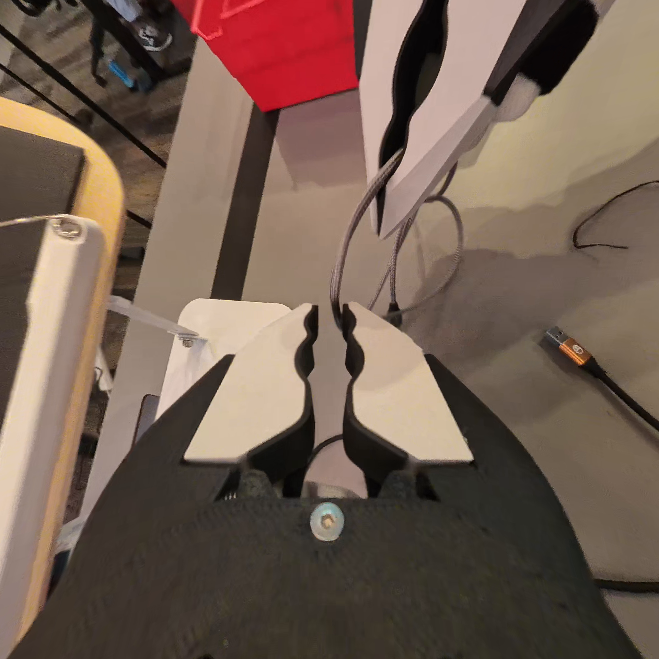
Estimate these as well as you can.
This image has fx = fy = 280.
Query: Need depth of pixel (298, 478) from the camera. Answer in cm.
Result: About 25.2cm.
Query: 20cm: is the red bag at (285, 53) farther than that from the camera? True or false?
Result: true
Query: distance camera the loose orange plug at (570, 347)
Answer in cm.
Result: Roughly 19.2cm.
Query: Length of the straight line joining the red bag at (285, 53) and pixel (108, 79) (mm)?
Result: Around 2972mm.
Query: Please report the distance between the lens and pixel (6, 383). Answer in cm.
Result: The depth is 13.2cm.
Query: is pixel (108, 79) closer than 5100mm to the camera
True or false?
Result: true
